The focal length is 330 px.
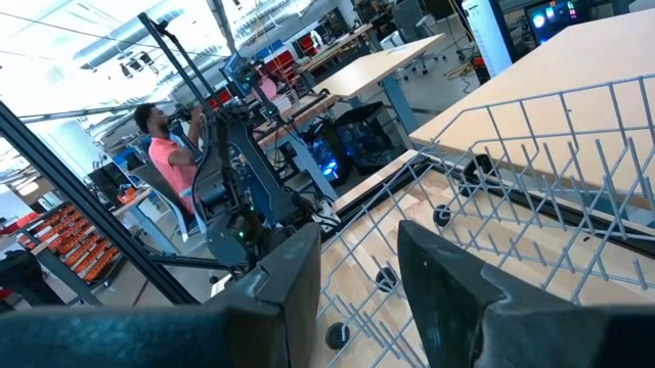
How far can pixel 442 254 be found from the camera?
79mm

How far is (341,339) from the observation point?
0.557 metres

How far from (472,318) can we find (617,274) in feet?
1.609

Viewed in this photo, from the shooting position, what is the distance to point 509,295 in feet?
0.198

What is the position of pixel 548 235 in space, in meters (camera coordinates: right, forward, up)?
(0.344, 0.516, -0.082)

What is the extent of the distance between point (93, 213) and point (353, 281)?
594mm

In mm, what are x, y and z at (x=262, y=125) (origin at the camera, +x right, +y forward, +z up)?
(-483, 2519, 437)

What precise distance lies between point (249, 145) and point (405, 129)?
2.006 m

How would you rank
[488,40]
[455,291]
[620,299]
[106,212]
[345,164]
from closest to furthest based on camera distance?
[455,291]
[620,299]
[106,212]
[488,40]
[345,164]

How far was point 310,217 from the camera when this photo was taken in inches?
34.67

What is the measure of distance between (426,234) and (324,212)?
875mm

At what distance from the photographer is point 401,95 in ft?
8.260

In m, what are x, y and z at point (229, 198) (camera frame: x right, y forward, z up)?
(-0.171, 0.589, -0.028)

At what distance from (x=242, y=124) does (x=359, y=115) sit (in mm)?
2304

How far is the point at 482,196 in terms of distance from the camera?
0.687 meters

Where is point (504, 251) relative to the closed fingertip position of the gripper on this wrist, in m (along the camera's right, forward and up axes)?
(0.275, 0.426, -0.092)

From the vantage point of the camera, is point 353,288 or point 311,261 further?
point 353,288

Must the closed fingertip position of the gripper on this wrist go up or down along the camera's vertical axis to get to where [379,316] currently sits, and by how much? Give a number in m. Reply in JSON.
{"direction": "down", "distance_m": 0.207}

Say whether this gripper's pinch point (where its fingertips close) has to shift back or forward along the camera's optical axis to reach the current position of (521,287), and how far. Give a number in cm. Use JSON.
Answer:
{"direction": "back", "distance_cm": 4.6}

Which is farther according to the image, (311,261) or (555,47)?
(555,47)

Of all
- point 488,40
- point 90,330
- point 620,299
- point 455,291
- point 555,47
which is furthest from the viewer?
point 488,40

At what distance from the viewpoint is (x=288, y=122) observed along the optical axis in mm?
2317

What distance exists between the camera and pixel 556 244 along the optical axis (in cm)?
49.3

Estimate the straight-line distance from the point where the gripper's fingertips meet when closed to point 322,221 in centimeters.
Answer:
81.4

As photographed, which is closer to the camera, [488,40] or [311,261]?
[311,261]

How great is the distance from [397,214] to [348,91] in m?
1.620

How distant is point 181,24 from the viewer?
15.690ft
